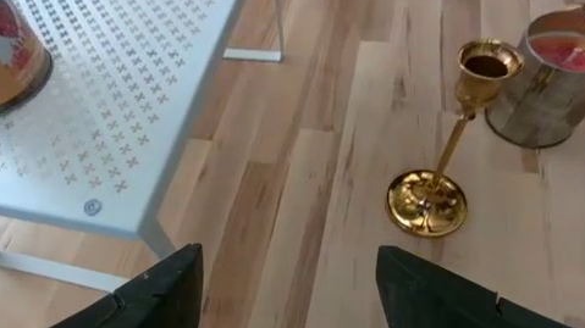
How far must the fingertips go to be at the gold holder seen at (426, 198)? Answer in mm. Use a full sentence. The gold holder seen at (426, 198) is located 268 millimeters from the end effector's fingertips.
How far must the fingertips go to be at the candle jar seen at (578, 49)? Answer in mm. Use a full sentence. The candle jar seen at (578, 49) is located 370 millimeters from the end effector's fingertips.
